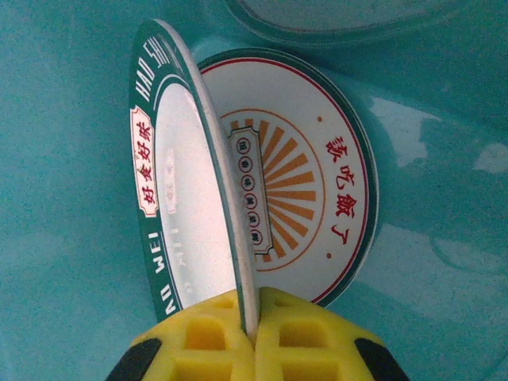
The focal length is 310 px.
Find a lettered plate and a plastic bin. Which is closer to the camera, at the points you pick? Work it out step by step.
Lettered plate: at (304, 163), depth ≈ 18.8 cm
Plastic bin: at (425, 89), depth ≈ 15.4 cm
Compare the depths: 15.4 < 18.8
Closer: plastic bin
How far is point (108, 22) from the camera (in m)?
0.18
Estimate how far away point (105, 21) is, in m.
0.18
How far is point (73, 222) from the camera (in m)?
0.23
